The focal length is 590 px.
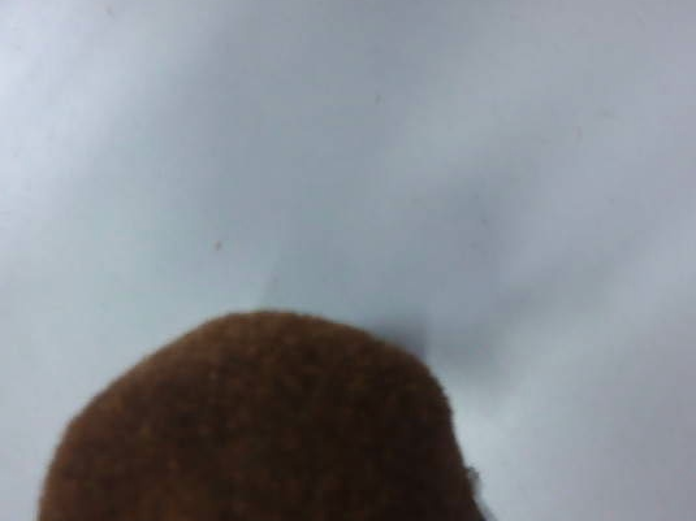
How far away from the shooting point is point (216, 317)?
17.7 cm

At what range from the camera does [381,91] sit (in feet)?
0.542

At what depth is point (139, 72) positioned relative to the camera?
0.170 meters

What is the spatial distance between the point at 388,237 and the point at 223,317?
0.054 meters

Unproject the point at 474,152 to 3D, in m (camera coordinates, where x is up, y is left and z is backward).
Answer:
(0.030, -0.035, -0.166)

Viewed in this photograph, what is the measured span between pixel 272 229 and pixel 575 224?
0.283 ft

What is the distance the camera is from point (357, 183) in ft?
0.555

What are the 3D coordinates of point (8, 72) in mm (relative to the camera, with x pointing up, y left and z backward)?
(55, 98, -173)

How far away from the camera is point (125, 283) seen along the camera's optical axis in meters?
0.178

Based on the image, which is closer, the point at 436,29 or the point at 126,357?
the point at 436,29

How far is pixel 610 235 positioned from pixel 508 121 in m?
0.043

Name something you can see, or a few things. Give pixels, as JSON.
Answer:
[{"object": "kiwi", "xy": [259, 457]}]

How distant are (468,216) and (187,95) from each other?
0.087m

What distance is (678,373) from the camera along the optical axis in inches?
6.68

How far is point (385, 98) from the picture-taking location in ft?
0.542

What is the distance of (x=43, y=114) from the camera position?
0.173 m
